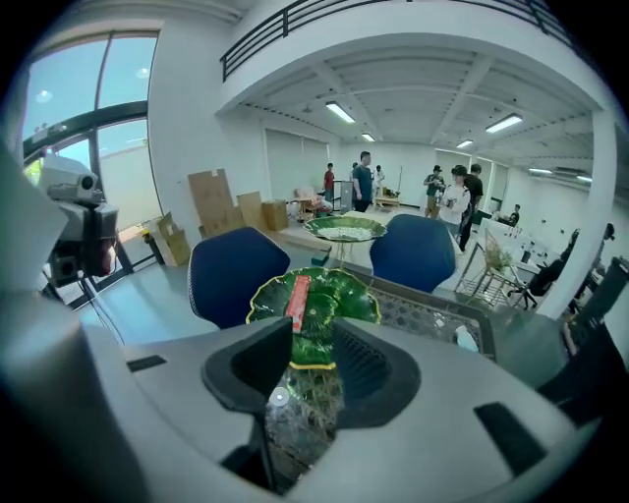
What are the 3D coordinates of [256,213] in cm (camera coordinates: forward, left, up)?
(335.3, 134.6, 81.7)

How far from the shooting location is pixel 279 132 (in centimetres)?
336.6

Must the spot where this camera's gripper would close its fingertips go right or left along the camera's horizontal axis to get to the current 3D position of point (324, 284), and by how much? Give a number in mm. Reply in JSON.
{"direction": "right", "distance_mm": 31}

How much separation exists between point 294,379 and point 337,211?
4889 mm

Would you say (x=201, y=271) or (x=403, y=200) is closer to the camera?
(x=201, y=271)

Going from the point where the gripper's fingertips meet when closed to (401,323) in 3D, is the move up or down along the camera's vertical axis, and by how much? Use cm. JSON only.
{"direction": "down", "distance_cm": 16.7}

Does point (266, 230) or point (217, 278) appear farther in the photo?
point (266, 230)

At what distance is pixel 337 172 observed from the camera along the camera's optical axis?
6.131 meters

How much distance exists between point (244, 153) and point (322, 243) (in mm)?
2587

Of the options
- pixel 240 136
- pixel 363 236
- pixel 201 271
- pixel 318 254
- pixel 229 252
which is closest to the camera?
pixel 363 236

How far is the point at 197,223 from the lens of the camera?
7.366 ft

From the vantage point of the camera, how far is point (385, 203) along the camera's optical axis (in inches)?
207.61

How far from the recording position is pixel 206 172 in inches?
82.03

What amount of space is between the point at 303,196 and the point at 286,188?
0.871 metres

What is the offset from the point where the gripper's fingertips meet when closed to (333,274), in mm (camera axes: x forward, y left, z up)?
(192, -50, -2)

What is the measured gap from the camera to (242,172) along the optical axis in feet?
9.358

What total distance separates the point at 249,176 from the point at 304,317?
11.823 feet

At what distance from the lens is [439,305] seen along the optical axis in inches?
15.42

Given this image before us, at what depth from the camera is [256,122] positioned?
8.849ft

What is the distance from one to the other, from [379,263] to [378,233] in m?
0.575

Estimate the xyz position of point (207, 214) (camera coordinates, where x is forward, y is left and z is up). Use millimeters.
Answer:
(2252, 1833, 584)

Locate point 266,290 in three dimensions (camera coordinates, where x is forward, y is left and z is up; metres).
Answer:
(0.265, 0.085, -0.079)

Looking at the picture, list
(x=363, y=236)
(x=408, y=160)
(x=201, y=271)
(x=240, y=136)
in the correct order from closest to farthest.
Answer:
1. (x=363, y=236)
2. (x=201, y=271)
3. (x=240, y=136)
4. (x=408, y=160)

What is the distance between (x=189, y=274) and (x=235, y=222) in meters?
2.644

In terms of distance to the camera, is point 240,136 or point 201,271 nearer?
point 201,271

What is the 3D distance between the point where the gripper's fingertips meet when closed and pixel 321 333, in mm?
118

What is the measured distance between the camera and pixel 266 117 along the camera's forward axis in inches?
112.64
